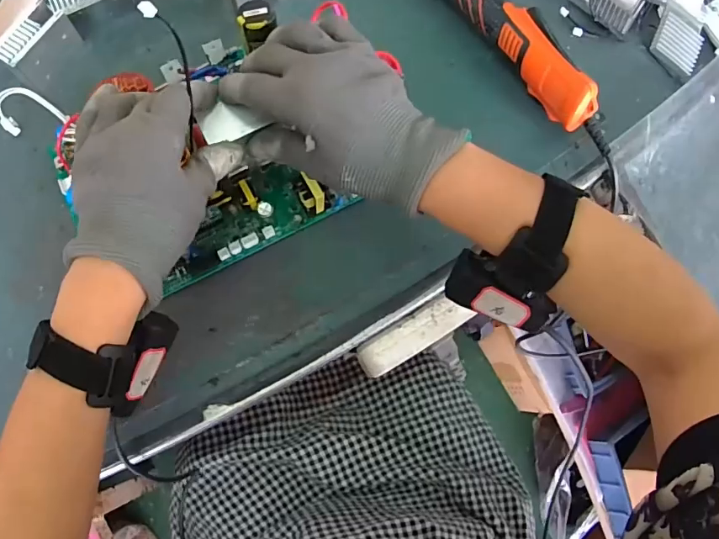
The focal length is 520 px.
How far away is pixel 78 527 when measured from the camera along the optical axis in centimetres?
22.7

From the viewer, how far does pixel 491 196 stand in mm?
282

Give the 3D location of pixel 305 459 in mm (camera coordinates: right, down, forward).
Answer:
(-48, 197, 513)

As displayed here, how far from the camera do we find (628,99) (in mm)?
447

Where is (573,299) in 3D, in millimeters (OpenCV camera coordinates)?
(126, 17, 282)

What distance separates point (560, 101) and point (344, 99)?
0.215 meters

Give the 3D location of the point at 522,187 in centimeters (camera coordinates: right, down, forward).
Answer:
(9.5, -4.5, 28.3)

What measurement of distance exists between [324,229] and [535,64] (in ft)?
0.741

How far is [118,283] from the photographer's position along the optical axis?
240 mm

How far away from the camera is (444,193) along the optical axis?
0.281 meters

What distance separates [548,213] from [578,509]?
96.7cm

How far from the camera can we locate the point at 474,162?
28.6cm

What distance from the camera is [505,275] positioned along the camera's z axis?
31.6 cm

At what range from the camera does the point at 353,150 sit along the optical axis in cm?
27.5

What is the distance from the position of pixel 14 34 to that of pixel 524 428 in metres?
1.178

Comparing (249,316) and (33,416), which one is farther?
(249,316)

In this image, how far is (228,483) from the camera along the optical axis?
50.1 centimetres

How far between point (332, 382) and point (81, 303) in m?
0.374

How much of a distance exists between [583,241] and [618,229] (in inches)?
1.03
